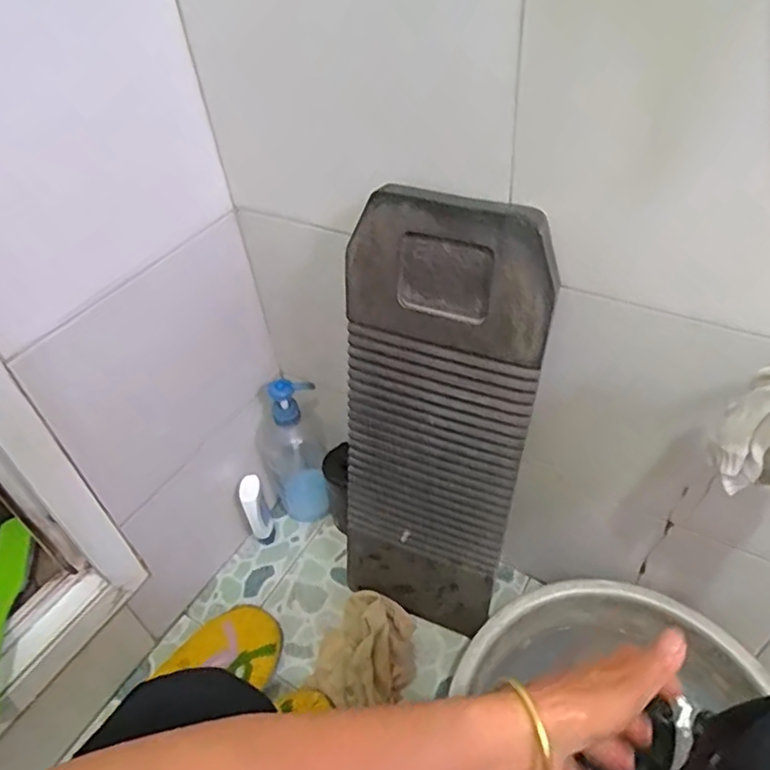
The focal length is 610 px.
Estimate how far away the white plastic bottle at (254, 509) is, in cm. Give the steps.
Edges: (245, 475), (268, 544)
Real size: about 10.2 cm
Size in the image = sqrt((268 - 245)^2 + (544 - 475)^2) = 73 px
Depth = focal length * real size / size in the image = 610 * 10.2 / 73 = 85.2 cm
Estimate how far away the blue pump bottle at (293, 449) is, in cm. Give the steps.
Edges: (278, 377), (306, 522)
Real size: about 20.6 cm
Size in the image = sqrt((306 - 278)^2 + (522 - 377)^2) = 148 px
Depth = focal length * real size / size in the image = 610 * 20.6 / 148 = 84.9 cm
